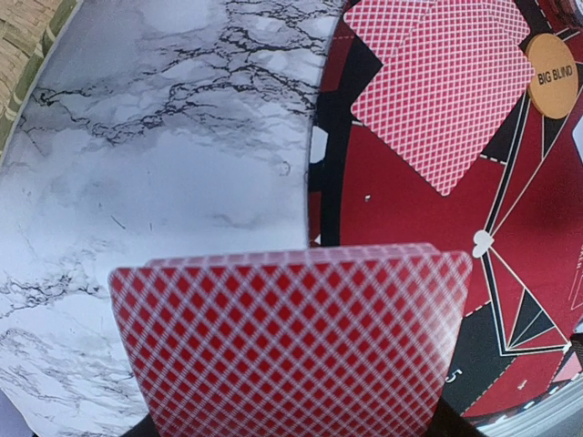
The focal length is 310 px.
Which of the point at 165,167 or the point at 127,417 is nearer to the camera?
the point at 165,167

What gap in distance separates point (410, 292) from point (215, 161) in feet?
0.328

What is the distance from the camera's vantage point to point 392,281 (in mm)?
48

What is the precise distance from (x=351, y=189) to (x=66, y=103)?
0.453ft

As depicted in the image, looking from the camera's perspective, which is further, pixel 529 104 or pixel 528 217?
pixel 528 217

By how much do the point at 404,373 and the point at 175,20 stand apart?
5.60 inches

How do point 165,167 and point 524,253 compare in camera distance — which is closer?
point 165,167

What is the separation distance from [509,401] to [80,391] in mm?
385

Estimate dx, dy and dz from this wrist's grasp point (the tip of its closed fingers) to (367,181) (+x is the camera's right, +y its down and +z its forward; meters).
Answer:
(0.030, -0.072, 0.038)

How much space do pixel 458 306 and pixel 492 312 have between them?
0.528 feet

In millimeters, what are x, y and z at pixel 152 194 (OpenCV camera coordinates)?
(-64, -13, 126)

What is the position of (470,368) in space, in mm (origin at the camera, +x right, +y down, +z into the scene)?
(130, 108, 189)

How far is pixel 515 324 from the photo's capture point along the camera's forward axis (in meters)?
0.179

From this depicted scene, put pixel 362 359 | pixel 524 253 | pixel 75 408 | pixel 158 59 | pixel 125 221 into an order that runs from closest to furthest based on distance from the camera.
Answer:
pixel 362 359 → pixel 158 59 → pixel 125 221 → pixel 524 253 → pixel 75 408

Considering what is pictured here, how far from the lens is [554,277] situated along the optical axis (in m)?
0.168

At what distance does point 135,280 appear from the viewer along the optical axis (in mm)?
45

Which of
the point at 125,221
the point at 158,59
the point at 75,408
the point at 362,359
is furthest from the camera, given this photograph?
the point at 75,408

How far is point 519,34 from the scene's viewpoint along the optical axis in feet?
0.357

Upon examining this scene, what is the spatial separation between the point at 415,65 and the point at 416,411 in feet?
0.414

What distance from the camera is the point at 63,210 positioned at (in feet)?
0.405

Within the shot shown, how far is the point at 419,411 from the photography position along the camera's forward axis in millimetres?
57

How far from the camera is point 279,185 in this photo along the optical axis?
0.428ft

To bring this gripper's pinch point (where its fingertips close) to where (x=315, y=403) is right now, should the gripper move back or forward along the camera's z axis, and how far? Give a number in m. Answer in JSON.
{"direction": "back", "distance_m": 0.040}

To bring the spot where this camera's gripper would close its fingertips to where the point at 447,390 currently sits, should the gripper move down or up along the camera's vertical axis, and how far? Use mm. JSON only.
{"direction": "down", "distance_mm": 75}

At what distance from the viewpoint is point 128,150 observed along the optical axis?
0.118 meters

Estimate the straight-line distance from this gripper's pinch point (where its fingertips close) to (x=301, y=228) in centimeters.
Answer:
6.8

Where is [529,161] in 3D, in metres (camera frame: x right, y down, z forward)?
(0.129, -0.035, 0.135)
